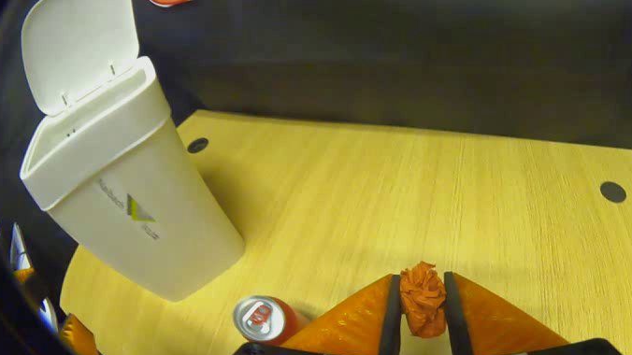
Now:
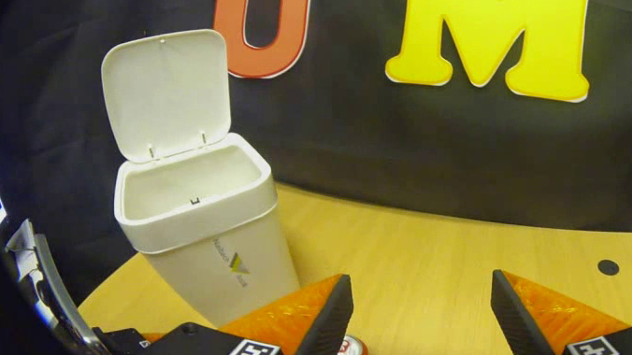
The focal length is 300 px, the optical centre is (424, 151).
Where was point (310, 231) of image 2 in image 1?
[256, 162]
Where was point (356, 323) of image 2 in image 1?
[305, 273]
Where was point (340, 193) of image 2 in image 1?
[289, 117]
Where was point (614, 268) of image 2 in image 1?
[620, 193]
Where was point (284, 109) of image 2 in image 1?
[215, 28]
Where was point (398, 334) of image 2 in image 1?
[354, 282]
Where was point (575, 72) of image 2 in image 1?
out of view
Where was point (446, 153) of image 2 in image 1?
[400, 50]
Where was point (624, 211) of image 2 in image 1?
[627, 122]
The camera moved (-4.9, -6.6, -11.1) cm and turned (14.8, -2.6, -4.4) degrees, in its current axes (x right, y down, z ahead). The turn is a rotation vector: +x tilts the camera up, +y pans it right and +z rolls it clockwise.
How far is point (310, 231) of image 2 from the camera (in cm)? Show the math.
Match in image 1: (256, 162)
Lens distortion: too large to triangulate
Estimated depth ≈ 61.4 cm
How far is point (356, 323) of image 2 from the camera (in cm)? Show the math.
Match in image 1: (305, 273)
Lens distortion: too large to triangulate
Estimated depth ≈ 40.6 cm
